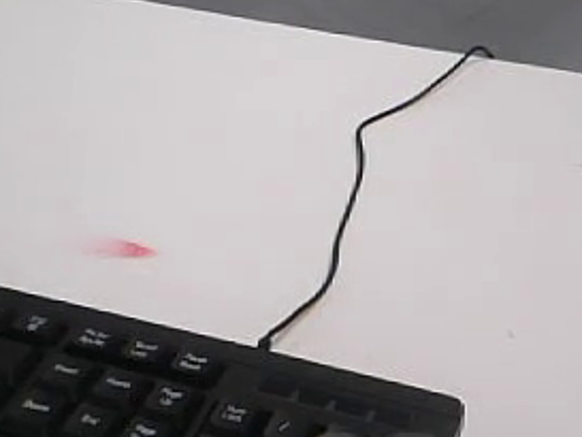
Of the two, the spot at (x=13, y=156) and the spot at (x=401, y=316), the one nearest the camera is the spot at (x=401, y=316).
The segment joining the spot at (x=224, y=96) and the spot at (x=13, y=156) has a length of 5.1 inches.
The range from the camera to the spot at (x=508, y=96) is 25.0 inches.
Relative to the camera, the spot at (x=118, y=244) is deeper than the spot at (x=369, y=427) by 5.2 inches.
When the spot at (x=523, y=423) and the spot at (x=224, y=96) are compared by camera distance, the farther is the spot at (x=224, y=96).
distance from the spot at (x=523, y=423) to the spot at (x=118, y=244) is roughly 7.8 inches
